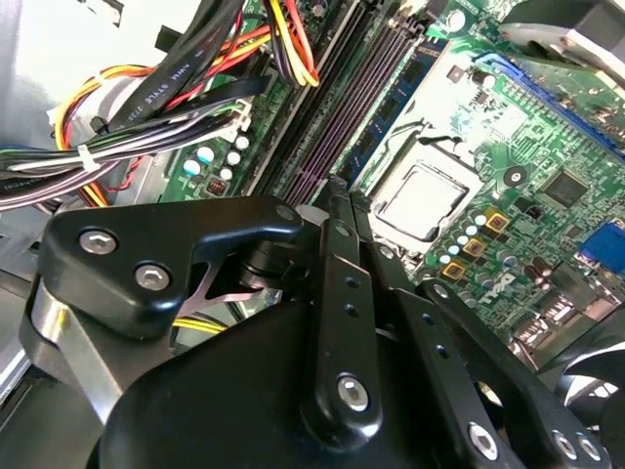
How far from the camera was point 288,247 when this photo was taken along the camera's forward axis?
4.33 inches

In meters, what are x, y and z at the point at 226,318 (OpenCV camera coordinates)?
(-0.052, 0.052, 0.237)

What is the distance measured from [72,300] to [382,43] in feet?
0.493

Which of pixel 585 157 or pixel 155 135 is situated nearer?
pixel 155 135

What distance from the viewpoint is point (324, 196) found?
0.160 m

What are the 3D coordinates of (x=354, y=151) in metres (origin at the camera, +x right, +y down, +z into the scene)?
(0.022, -0.039, 0.190)

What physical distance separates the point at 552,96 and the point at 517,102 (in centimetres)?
1.8

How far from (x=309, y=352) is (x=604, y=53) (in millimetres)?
115

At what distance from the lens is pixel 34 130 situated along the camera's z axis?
20.0 centimetres

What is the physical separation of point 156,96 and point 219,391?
9.7 centimetres

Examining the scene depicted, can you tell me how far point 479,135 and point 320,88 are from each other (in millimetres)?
81

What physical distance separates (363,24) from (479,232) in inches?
4.97

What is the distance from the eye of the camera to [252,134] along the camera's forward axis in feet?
0.578

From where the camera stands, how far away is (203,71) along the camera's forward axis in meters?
0.121

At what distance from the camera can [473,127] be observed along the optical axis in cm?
18.7

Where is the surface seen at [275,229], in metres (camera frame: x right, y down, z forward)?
(-0.010, -0.001, 0.107)

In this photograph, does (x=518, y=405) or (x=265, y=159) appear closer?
(x=518, y=405)

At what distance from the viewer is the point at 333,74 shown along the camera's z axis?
169 millimetres

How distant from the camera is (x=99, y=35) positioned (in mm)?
179

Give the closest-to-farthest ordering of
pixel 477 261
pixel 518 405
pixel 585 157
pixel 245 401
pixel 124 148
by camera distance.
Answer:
1. pixel 245 401
2. pixel 518 405
3. pixel 124 148
4. pixel 585 157
5. pixel 477 261

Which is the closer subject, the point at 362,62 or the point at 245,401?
the point at 245,401

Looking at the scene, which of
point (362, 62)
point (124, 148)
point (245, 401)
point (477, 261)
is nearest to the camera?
point (245, 401)

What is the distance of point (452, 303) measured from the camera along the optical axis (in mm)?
116
